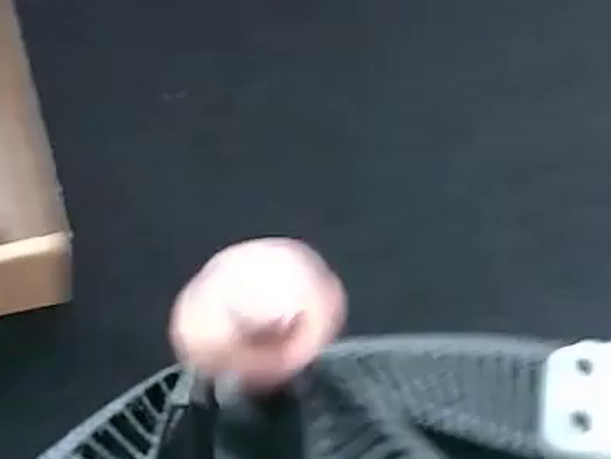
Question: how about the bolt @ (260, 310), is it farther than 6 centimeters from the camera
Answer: yes

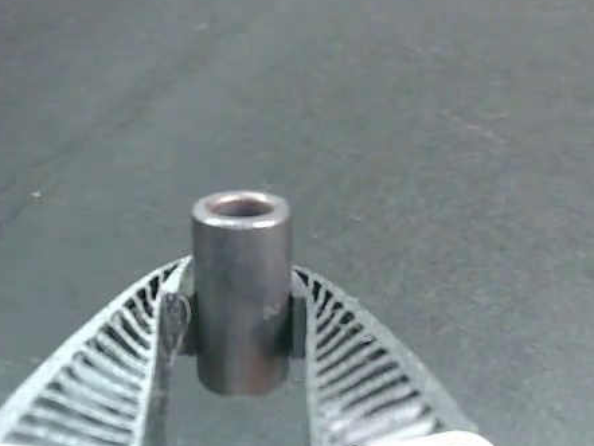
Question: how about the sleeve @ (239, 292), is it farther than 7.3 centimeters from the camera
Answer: yes

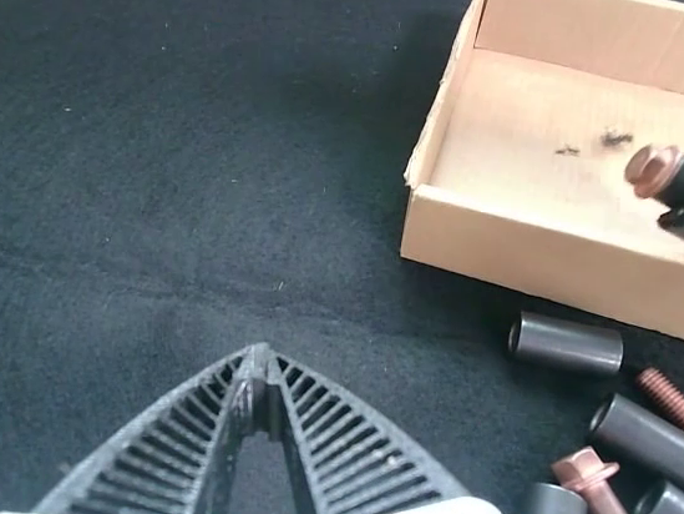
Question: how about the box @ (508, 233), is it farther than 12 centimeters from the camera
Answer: yes

